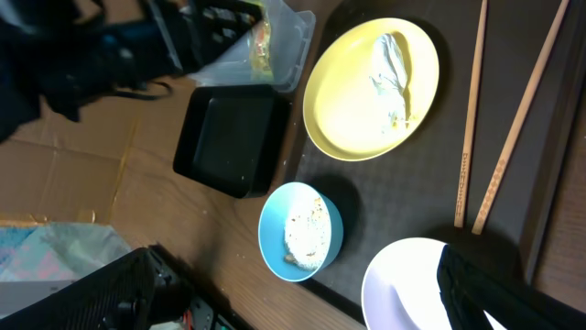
### With pixel x increasing to the right, is the image centre's x minus the black tray seen at (391, 192)'s x-coordinate negative or positive?
negative

### If I poke the black tray seen at (391, 192) on its left side, will it slide toward the centre of the photo?
no

